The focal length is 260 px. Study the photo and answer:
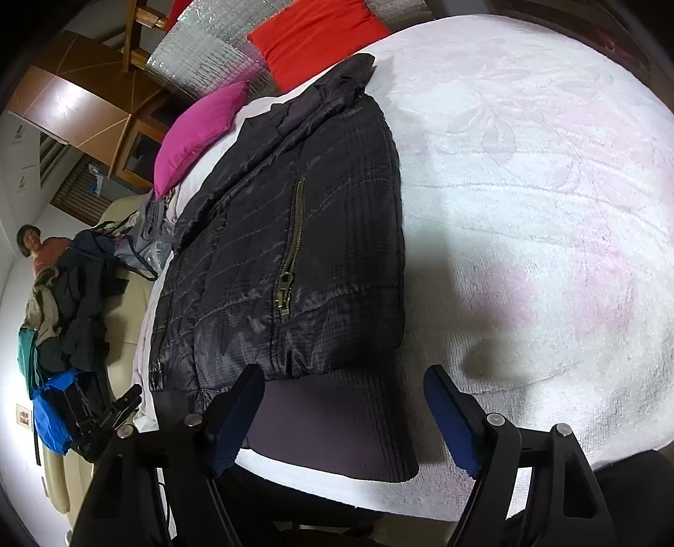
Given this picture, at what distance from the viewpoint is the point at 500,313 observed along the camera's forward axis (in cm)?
11.6

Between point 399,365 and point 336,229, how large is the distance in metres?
0.092

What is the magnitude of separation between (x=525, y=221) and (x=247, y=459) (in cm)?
33.5

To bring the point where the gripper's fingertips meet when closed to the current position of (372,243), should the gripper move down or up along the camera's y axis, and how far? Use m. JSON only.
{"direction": "up", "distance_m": 0.066}

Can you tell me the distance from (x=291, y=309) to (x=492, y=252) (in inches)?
5.01

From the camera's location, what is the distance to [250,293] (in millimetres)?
206

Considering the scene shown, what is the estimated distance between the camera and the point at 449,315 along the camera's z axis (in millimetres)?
133

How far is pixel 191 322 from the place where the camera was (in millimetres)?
283

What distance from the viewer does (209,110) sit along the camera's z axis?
54.4 centimetres

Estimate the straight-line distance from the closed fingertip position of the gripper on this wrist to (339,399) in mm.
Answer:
22

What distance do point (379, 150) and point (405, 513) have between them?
26.8 cm

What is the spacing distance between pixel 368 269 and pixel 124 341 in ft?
2.944

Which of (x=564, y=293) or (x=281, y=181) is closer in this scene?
(x=564, y=293)

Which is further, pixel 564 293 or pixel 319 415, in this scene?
pixel 319 415

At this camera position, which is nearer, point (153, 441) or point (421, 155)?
point (153, 441)

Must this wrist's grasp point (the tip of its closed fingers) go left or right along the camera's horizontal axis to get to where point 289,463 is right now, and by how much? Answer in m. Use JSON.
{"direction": "left", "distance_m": 0.040}

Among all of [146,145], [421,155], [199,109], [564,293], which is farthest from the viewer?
[146,145]

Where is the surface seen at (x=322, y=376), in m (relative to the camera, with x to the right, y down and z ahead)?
(-0.011, 0.045, 0.143)

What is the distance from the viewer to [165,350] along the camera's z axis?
342mm

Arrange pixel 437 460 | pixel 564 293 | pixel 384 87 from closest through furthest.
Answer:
pixel 564 293 < pixel 437 460 < pixel 384 87

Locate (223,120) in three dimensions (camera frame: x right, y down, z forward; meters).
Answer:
(-0.312, -0.465, 0.514)

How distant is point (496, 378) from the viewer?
0.108m

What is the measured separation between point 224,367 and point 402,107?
31.4cm

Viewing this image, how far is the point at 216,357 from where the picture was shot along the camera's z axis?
0.212 m

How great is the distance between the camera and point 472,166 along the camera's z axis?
150 mm

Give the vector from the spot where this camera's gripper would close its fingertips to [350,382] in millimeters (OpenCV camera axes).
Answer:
(4, 9, 3)

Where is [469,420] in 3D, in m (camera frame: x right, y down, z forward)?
(0.043, 0.041, 0.072)
